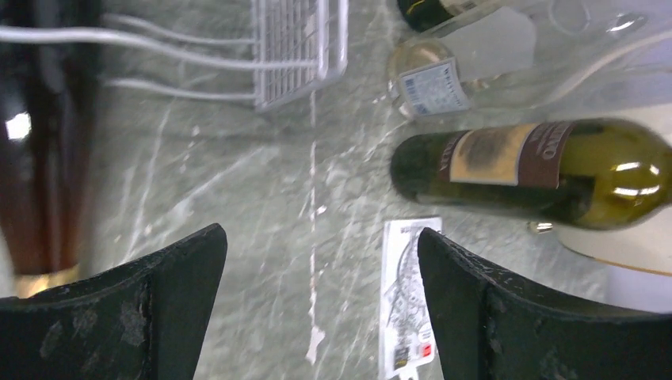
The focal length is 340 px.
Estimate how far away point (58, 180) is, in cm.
19.1
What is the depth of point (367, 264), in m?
0.353
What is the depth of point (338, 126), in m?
0.325
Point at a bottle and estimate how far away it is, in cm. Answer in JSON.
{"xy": [572, 173], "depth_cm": 20.4}
